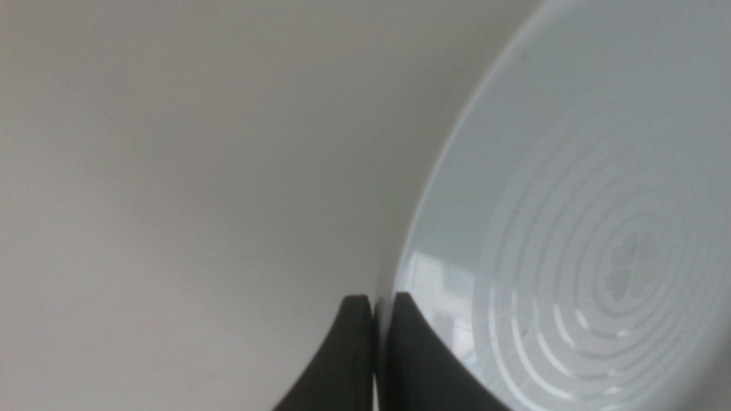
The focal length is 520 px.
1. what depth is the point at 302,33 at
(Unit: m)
0.151
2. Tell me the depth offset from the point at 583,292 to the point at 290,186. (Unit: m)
0.029
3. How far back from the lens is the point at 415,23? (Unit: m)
0.153
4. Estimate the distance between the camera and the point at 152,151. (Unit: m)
0.156
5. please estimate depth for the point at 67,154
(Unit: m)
0.153
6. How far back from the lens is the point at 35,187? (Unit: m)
0.155
